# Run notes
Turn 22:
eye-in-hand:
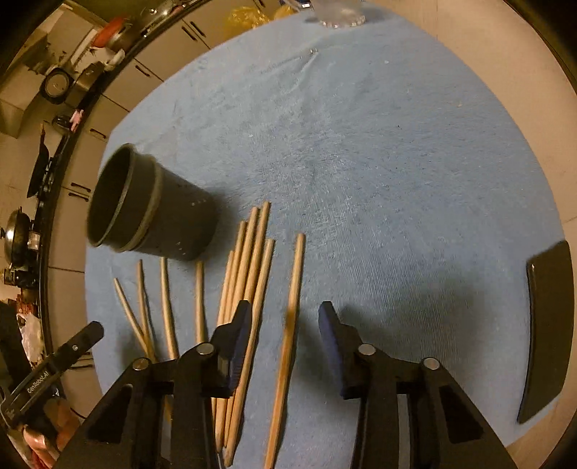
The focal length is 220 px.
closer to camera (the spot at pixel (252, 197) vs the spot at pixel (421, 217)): the spot at pixel (421, 217)
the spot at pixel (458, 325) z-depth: 0.111 m
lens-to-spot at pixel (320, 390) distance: 0.137 m
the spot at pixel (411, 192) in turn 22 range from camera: 0.139 m
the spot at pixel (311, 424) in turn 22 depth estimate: 0.133 m
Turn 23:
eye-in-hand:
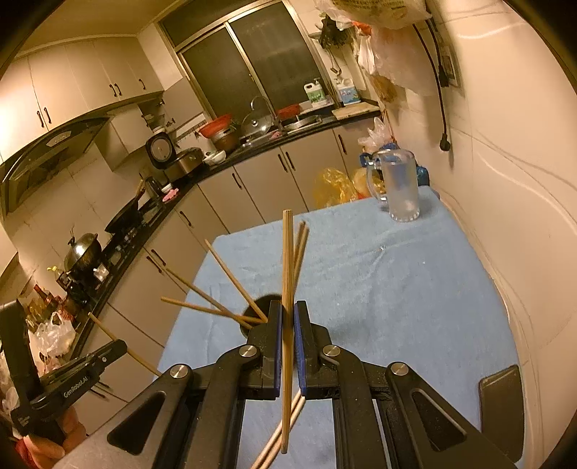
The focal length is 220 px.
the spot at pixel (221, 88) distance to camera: 1.570 m
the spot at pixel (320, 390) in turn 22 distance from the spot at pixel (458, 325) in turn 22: 0.110 m
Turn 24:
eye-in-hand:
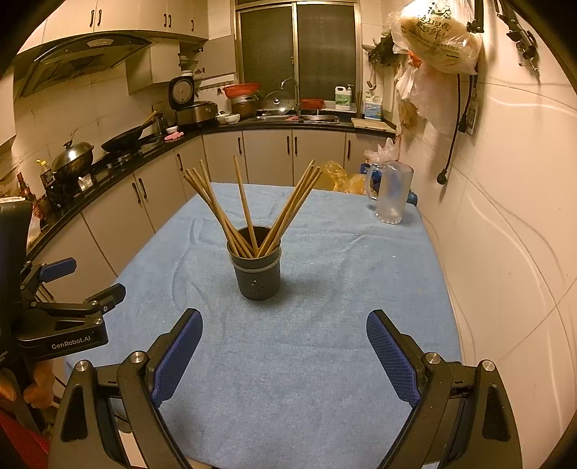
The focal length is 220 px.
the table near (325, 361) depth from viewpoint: 0.281 m
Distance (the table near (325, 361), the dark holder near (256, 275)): 0.161 m
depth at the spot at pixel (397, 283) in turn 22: 0.134 m
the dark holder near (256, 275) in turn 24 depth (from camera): 0.326 m
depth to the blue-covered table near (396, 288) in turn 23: 0.349 m
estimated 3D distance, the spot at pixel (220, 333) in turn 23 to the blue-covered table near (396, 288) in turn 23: 0.357 m
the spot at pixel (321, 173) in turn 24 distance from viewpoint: 0.276 m
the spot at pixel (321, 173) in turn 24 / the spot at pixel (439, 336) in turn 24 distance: 0.328 m
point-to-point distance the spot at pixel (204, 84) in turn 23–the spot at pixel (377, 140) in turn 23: 1.655 m
